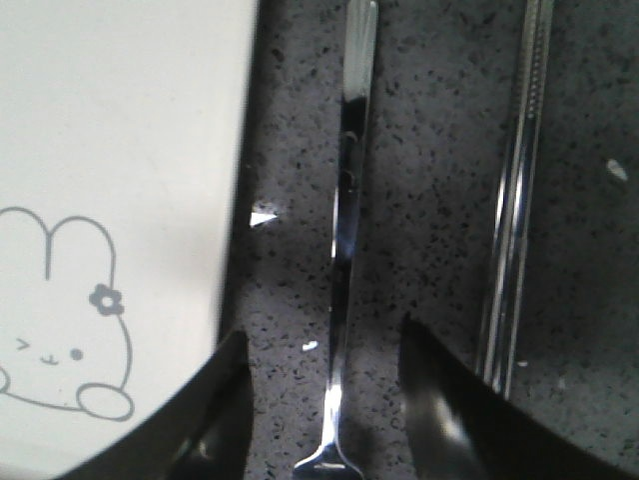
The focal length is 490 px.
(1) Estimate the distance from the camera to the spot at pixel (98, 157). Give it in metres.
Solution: 0.158 m
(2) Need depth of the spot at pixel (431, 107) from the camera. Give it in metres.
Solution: 0.147 m
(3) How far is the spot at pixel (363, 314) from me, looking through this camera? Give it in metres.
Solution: 0.161 m
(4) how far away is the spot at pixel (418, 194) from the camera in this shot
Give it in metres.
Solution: 0.152 m
